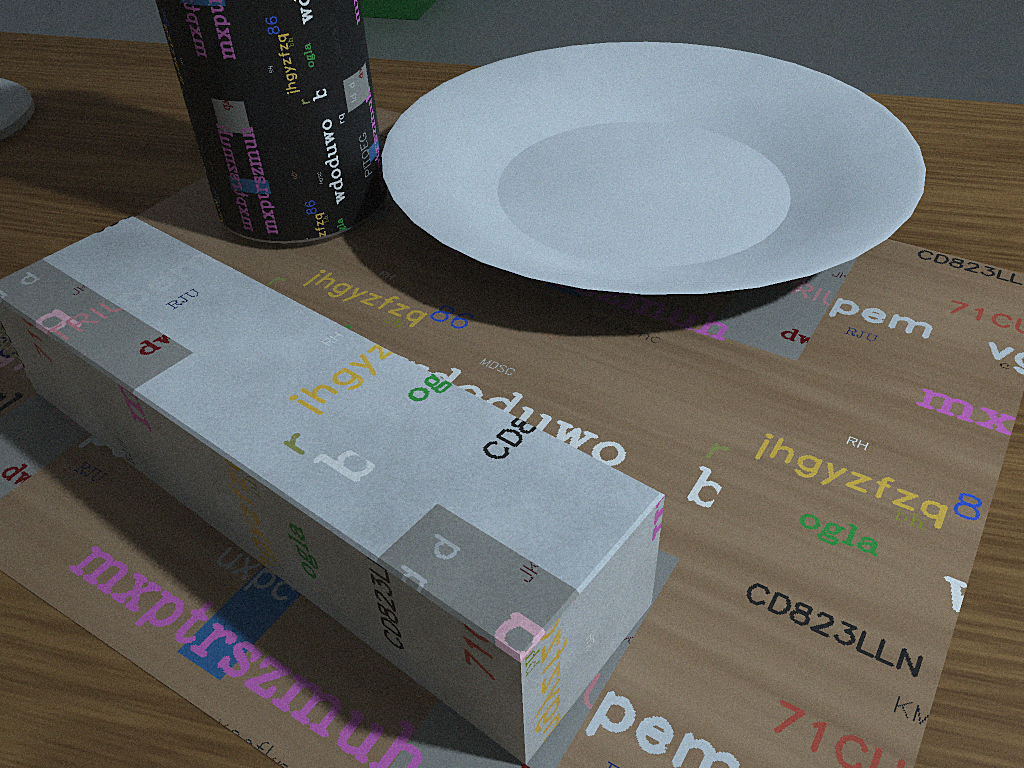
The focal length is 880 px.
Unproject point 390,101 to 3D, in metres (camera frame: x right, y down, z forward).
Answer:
(-0.058, -0.136, 0.422)

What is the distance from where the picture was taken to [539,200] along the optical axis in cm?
33.9

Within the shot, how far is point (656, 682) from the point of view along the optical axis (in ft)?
0.627

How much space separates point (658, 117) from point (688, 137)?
0.068 feet

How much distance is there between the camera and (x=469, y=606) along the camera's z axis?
160 mm

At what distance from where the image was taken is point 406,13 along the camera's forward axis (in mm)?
2911

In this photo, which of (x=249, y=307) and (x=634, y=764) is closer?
(x=634, y=764)

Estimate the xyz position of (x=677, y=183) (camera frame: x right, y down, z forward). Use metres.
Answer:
(0.065, -0.079, 0.345)

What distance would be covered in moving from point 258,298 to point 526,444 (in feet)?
0.298

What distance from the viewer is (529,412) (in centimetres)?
25.6

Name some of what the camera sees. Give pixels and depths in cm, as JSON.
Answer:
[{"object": "plate", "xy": [653, 168], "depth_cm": 35.5}]

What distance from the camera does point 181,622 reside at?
0.677ft

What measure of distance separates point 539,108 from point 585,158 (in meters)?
0.041

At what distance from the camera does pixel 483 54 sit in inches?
105.52

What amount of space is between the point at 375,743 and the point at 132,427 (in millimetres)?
102

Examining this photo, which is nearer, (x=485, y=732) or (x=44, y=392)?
(x=485, y=732)

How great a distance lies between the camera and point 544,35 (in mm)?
2781

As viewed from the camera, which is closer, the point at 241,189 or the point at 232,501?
the point at 232,501
